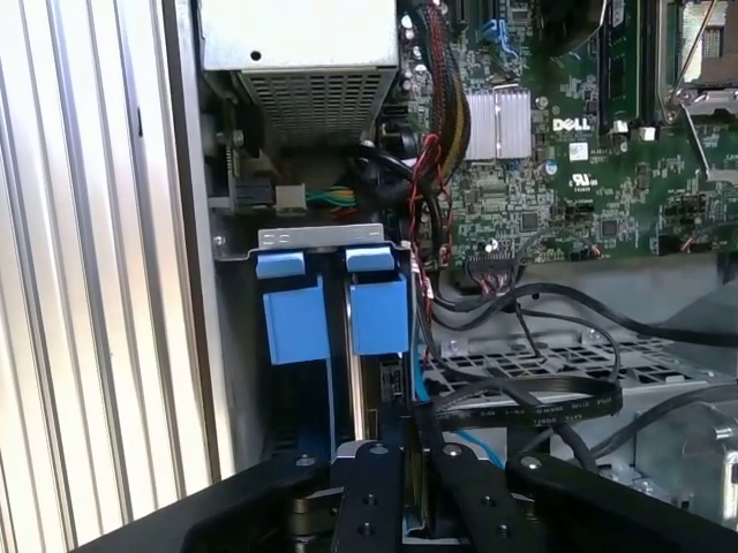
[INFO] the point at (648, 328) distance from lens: 30 cm
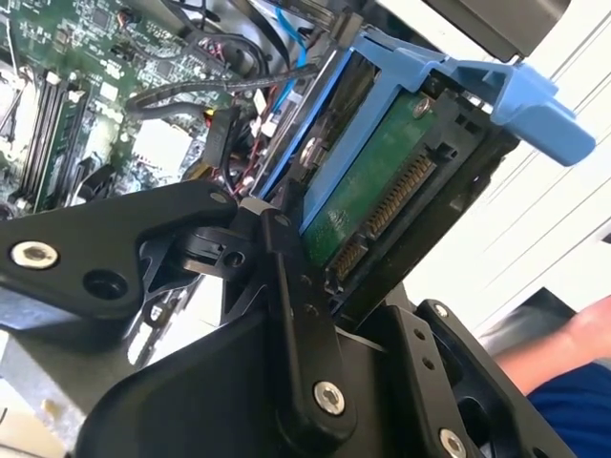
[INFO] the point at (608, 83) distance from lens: 32 cm
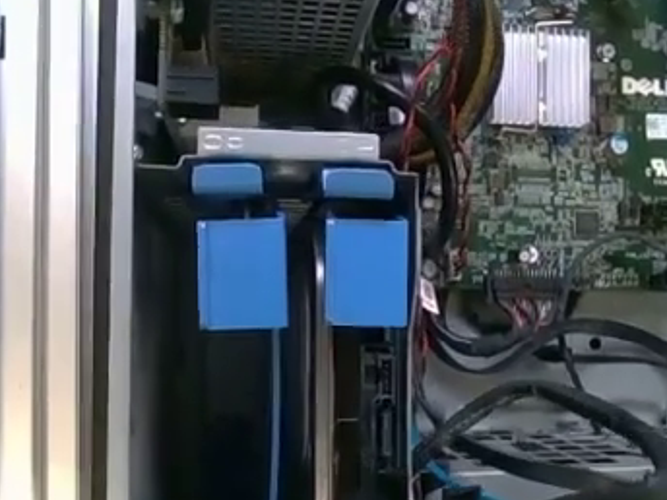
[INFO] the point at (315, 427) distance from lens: 19 cm
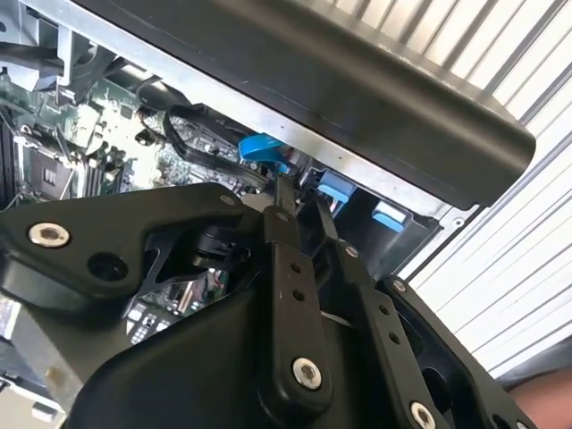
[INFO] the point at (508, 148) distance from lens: 14 cm
